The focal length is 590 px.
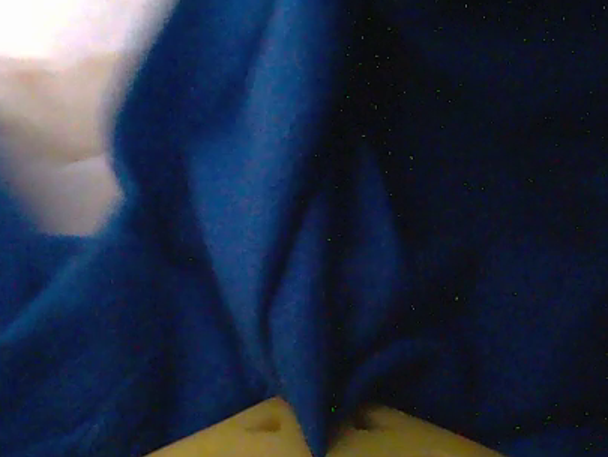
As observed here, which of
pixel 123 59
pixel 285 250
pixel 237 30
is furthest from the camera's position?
pixel 123 59

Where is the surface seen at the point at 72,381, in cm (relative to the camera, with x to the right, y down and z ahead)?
(-4.6, 3.0, 11.9)

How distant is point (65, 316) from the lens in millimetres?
118

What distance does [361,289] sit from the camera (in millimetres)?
90

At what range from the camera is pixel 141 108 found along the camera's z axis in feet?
0.37

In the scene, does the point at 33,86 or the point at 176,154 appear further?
the point at 33,86

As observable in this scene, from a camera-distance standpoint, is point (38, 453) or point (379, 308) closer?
point (379, 308)

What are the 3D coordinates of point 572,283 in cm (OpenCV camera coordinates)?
(4.6, 0.9, 10.0)

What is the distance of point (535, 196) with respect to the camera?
0.10 m

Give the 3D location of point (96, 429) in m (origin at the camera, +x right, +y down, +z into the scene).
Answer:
(-0.041, 0.040, 0.119)

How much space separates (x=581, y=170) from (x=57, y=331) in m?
0.10

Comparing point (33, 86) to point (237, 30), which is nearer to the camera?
point (237, 30)

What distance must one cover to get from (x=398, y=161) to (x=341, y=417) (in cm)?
4.2

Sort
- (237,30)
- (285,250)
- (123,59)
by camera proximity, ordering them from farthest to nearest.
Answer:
(123,59), (237,30), (285,250)

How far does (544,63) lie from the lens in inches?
3.73

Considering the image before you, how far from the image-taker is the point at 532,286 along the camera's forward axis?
0.329ft

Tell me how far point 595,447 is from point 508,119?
56mm

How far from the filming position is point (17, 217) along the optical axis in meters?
0.14

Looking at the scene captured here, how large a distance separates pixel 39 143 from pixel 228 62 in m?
0.06

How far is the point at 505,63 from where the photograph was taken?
0.10 metres

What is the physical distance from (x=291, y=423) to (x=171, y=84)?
0.216 ft

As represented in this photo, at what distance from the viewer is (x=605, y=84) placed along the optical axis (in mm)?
95
